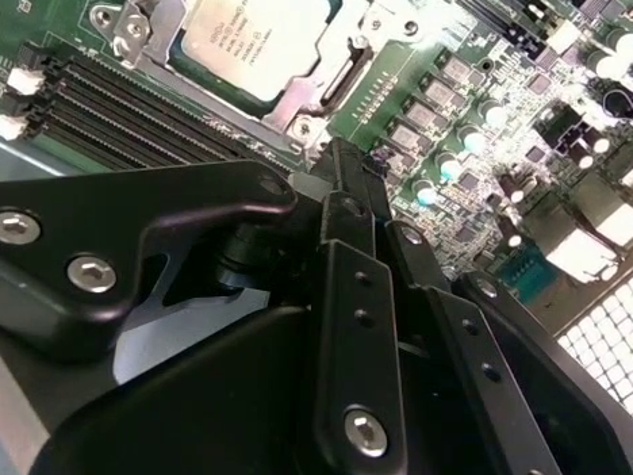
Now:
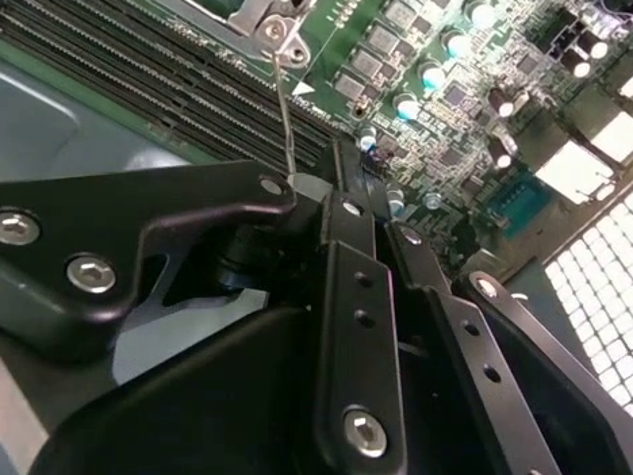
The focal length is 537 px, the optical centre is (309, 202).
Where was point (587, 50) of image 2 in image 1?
[590, 144]
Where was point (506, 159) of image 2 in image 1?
[517, 238]
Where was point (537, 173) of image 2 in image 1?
[545, 253]
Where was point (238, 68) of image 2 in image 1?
[268, 158]
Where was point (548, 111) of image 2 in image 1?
[554, 193]
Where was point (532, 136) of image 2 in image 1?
[539, 215]
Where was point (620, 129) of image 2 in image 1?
[622, 218]
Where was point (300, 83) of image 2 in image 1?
hidden
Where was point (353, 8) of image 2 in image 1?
[376, 107]
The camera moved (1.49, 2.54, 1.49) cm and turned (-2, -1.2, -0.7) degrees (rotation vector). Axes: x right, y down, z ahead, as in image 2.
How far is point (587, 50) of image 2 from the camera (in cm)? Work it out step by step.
In image 1: (590, 144)
Lens distortion: small
Corrected for the turn = (590, 144) rotated by (2, 1.2, 0.7) degrees = (607, 128)
Shift in y = 128 - 50 = 78 px
Pixels from centre = 128 - 202 = -74 px
Depth = (focal length · move down - pixels from centre · move ahead) / shift = (537 · 2.54 - (-74) · 1.49) / 78 = (1363.98 - (-110.26)) / 78 = 1474.24 / 78 = 18.9 cm
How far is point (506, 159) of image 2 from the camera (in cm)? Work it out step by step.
In image 1: (517, 238)
Lens distortion: small
Corrected for the turn = (517, 238) rotated by (2, 1.2, 0.7) degrees = (529, 222)
Shift in y = 222 - 159 = 63 px
Pixels from centre = 222 - 202 = 20 px
Depth = (focal length · move down - pixels from centre · move ahead) / shift = (537 · 2.54 - 20 · 1.49) / 63 = (1363.98 - 29.8) / 63 = 1334.18 / 63 = 21.2 cm
